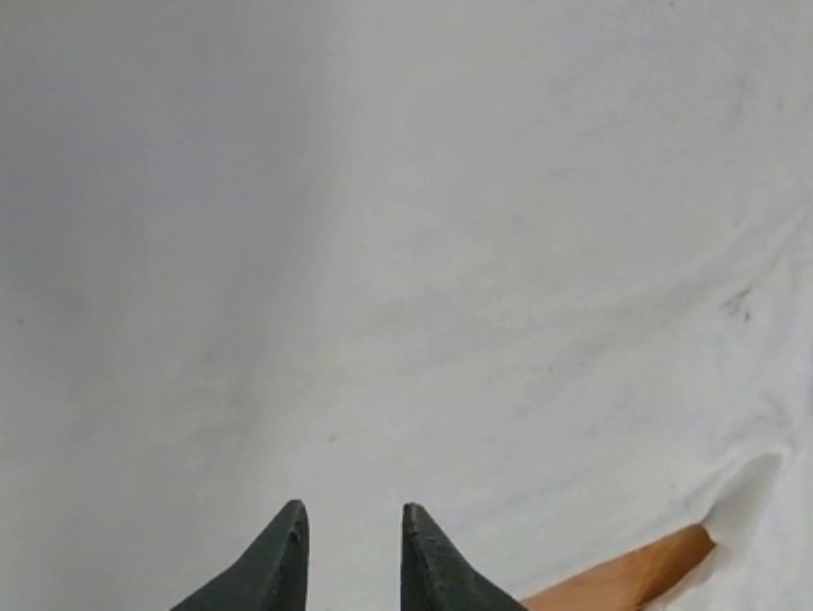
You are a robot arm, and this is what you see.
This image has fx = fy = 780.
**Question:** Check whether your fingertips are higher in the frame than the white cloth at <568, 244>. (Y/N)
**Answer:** N

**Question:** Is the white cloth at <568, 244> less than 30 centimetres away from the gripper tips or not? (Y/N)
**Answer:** Y

